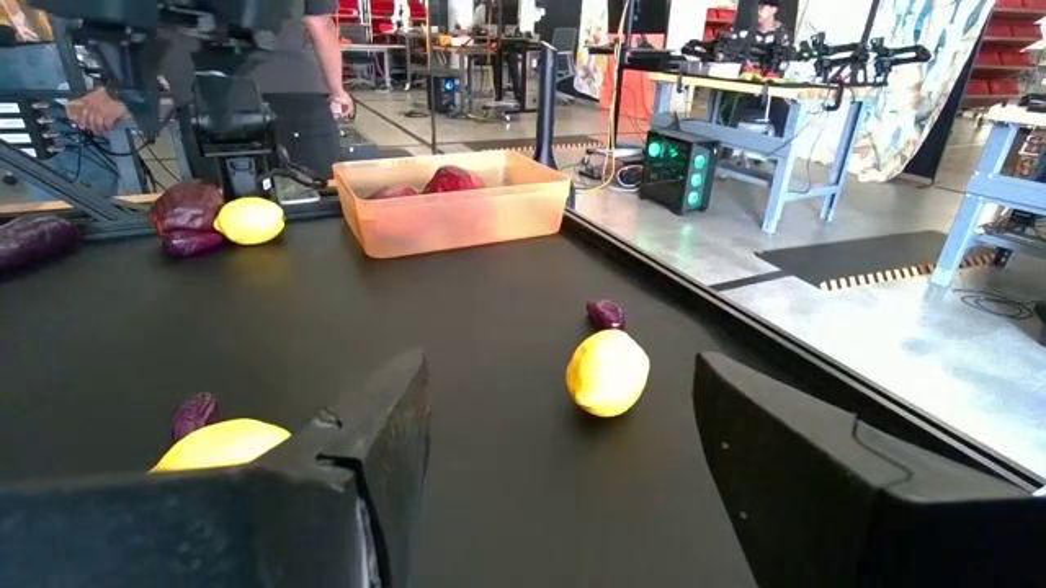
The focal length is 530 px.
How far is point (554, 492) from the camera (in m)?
0.287
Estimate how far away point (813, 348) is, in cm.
40.0
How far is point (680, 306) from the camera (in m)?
0.490
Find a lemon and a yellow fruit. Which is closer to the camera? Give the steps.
Lemon: pixel (249, 221), depth ≈ 59.2 cm
Yellow fruit: pixel (608, 369), depth ≈ 33.6 cm
Comparison: 33.6 < 59.2
Answer: yellow fruit
